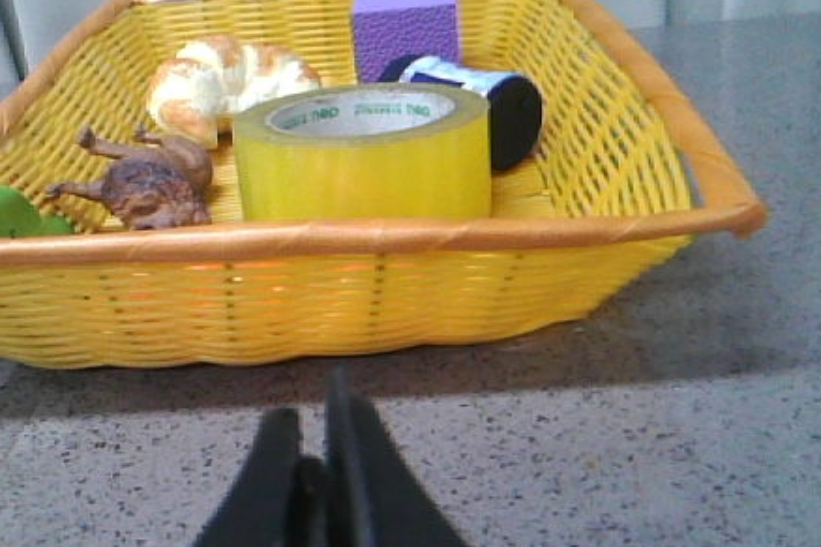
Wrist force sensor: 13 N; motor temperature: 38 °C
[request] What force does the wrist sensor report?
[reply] 13 N
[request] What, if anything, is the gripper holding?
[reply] Nothing
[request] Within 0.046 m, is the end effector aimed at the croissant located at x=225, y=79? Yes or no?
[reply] no
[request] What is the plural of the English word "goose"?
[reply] Geese
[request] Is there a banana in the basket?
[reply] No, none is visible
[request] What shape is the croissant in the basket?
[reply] The croissant is curved like a crescent.
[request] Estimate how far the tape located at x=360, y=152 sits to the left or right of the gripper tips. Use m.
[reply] right by 0.017 m
